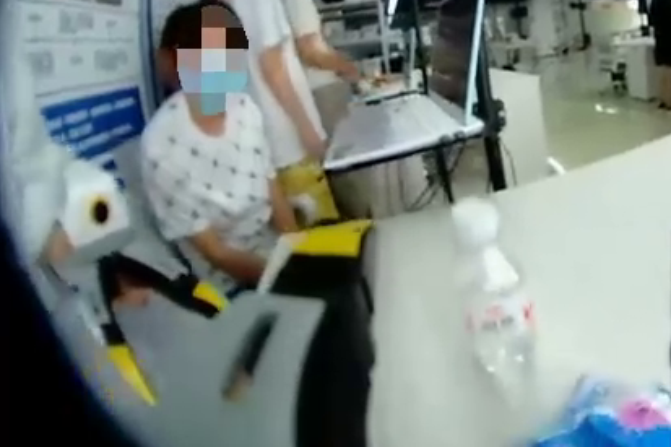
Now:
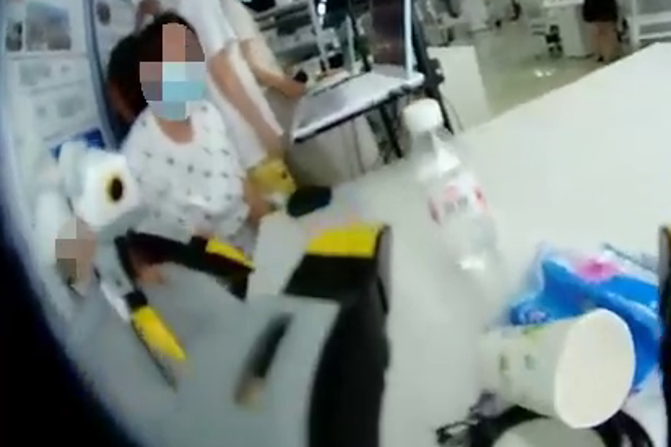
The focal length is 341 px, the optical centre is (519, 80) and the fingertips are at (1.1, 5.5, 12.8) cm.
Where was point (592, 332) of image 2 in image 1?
out of view
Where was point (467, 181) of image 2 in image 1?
[516, 301]
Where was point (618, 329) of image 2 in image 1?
out of view
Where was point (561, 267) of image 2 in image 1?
[603, 416]
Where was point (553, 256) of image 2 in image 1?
[597, 401]
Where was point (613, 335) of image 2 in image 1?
out of view
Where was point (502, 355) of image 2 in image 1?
out of view
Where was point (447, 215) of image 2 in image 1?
[485, 330]
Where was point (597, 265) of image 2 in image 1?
[642, 410]
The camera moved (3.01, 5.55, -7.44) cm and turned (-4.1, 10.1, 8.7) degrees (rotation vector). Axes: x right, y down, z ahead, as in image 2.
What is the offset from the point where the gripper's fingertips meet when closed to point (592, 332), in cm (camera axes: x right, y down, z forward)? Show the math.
Match in image 1: out of view, so can't triangulate
Depth ≈ 13.9 cm
Right of the camera ≈ 3.8 cm
Down from the camera ≈ 13.2 cm
Offset = (right, down, depth) − fingertips = (3.8, 13.2, 13.9) − (1.1, 5.5, 12.8) = (2.7, 7.7, 1.1) cm
Between the fingers? no
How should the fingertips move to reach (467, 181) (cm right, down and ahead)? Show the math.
Match in image 1: (516, 301)
Lens distortion: too large to triangulate
Depth ≈ 29.2 cm
Right of the camera ≈ -4.7 cm
Down from the camera ≈ 9.0 cm
Offset = (right, down, depth) − fingertips = (-4.7, 9.0, 29.2) − (1.1, 5.5, 12.8) = (-5.8, 3.5, 16.4) cm
Between the fingers? no
